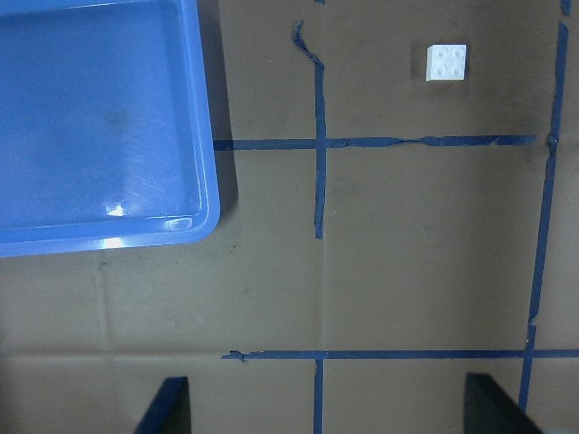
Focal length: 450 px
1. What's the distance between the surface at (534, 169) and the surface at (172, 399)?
18.0 inches
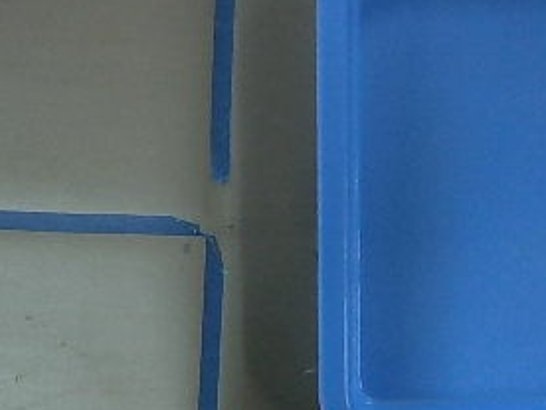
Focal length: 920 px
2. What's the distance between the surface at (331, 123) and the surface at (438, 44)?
3.0 inches
